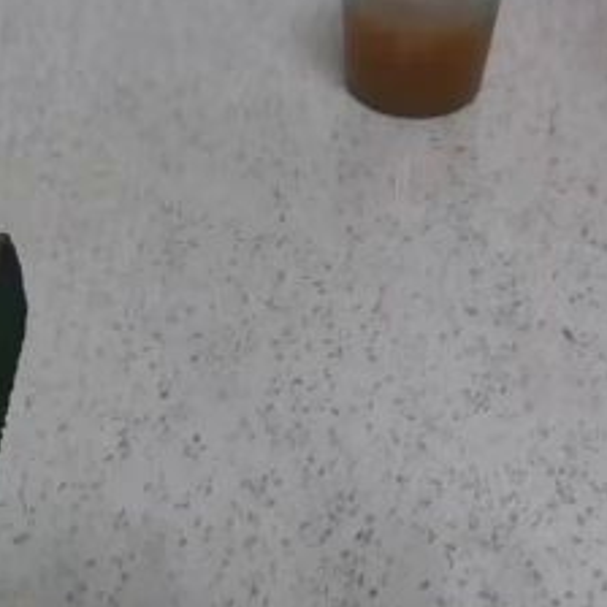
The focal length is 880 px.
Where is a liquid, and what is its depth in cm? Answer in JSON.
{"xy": [418, 17], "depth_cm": 39.4}
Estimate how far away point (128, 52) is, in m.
0.493
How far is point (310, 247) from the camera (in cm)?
37.6
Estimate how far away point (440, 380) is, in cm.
32.5
